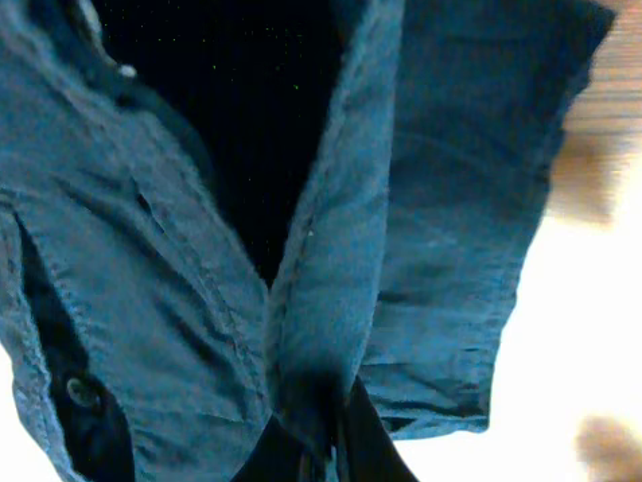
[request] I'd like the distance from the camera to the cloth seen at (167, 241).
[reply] 0.237 m.
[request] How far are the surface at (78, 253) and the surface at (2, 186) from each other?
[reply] 0.049 m.
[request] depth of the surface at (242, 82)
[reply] 0.212 m.
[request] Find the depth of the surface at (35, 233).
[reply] 0.233 m.
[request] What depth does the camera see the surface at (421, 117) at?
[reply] 0.231 m.
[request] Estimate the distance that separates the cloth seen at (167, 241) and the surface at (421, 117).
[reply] 0.151 m.
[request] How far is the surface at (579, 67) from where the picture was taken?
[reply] 0.236 m.
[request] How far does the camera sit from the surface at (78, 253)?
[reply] 0.239 m.
